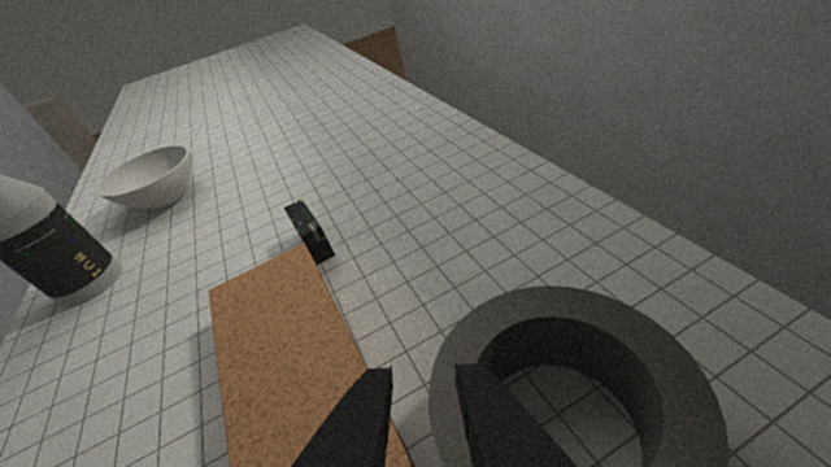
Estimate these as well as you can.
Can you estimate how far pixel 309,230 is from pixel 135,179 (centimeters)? approx. 32.3 cm
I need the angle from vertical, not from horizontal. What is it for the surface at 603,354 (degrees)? approx. 0°
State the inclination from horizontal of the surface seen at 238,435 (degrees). approx. 0°
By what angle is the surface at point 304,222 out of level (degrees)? approx. 1°
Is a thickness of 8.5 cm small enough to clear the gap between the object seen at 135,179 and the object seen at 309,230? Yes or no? yes
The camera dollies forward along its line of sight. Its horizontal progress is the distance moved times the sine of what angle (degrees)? approx. 49°
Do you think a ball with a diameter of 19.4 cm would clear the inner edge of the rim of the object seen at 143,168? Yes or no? no
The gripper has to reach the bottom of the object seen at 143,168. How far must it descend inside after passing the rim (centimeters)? approx. 4.3 cm
